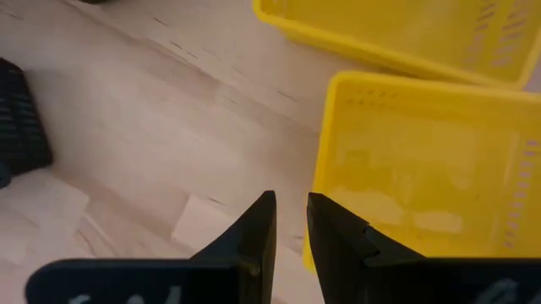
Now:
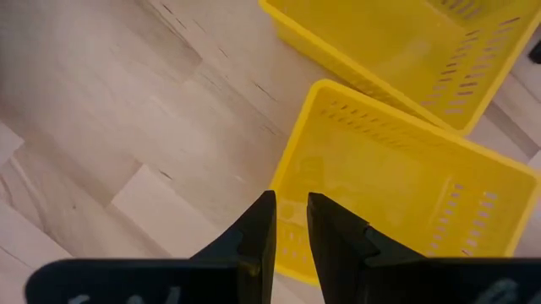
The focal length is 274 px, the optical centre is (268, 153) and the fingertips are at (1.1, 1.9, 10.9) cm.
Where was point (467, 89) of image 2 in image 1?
[514, 31]
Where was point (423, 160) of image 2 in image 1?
[478, 123]
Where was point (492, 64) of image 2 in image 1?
out of view
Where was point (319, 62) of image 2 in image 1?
[339, 52]
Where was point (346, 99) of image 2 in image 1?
[369, 84]
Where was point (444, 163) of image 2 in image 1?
[504, 120]
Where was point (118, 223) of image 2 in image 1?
[183, 253]
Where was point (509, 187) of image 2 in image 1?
out of view
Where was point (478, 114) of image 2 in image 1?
[534, 57]
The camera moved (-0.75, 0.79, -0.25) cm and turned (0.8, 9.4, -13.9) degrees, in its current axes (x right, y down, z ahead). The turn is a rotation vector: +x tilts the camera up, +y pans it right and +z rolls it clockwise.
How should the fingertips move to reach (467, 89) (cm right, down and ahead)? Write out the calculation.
Match in image 1: (514, 31)
Lens distortion: small
Corrected for the turn = (514, 31) rotated by (-0.8, -9.4, 13.9) degrees = (460, 100)
Shift in y = 100 − 89 = 11 px
Pixels from centre = 100 − 153 = -53 px
Depth = (focal length × move down − pixels from centre × move ahead) ÷ shift = (274 × 0.79 − (-53) × (-0.25)) ÷ 11 = (216.46 − 13.25) ÷ 11 = 203.21 ÷ 11 = 18.5 cm
Right of the camera ≈ 13.7 cm
Down from the camera ≈ -4.4 cm
Offset = (right, down, depth) − fingertips = (13.7, -4.4, 18.5) − (1.1, 1.9, 10.9) = (12.6, -6.3, 7.6) cm
If I closed now, would that point be between the fingertips? no
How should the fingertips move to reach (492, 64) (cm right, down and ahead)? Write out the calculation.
Match in image 1: out of view, so can't triangulate
Depth by eye ≈ 16.6 cm
Right of the camera ≈ 13.8 cm
Down from the camera ≈ -5.5 cm
Offset = (right, down, depth) − fingertips = (13.8, -5.5, 16.6) − (1.1, 1.9, 10.9) = (12.7, -7.4, 5.7) cm
If I closed now, would that point be between the fingertips? no
